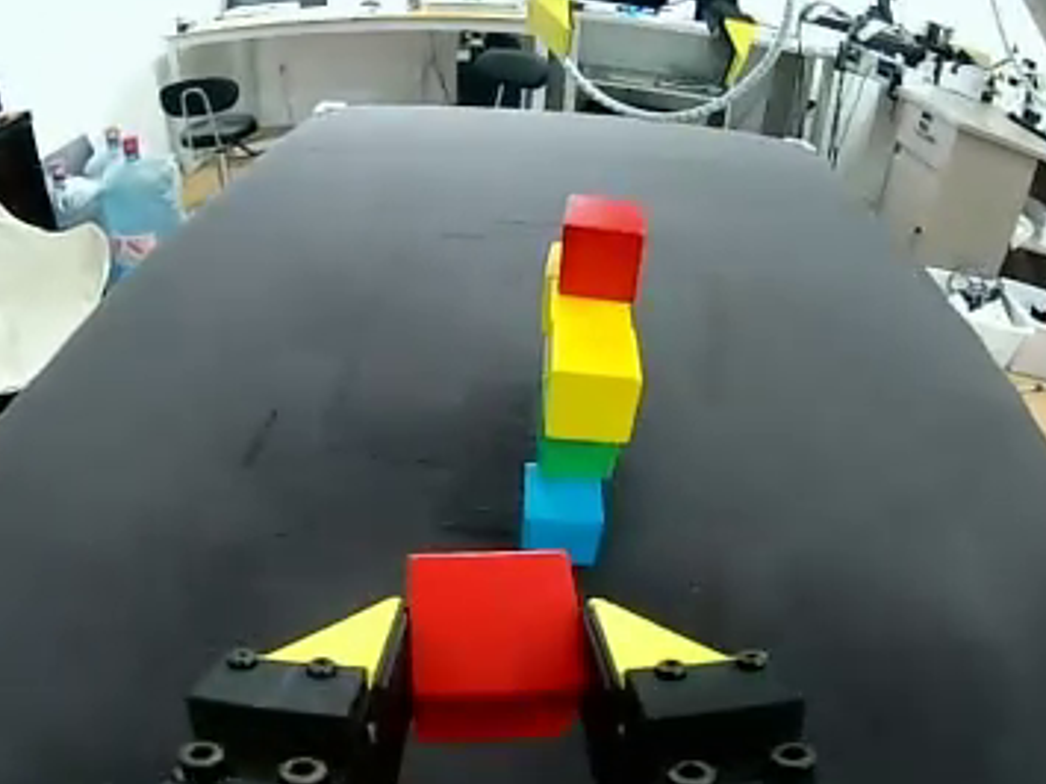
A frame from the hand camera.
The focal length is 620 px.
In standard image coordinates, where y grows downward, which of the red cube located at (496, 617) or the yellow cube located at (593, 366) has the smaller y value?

The yellow cube.

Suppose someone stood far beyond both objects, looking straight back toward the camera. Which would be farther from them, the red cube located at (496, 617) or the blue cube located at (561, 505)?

The red cube.

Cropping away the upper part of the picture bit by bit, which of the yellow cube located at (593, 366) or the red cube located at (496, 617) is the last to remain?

The red cube.

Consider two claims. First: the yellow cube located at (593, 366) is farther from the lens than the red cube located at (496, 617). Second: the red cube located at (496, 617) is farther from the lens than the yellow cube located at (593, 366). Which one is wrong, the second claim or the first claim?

The second claim.

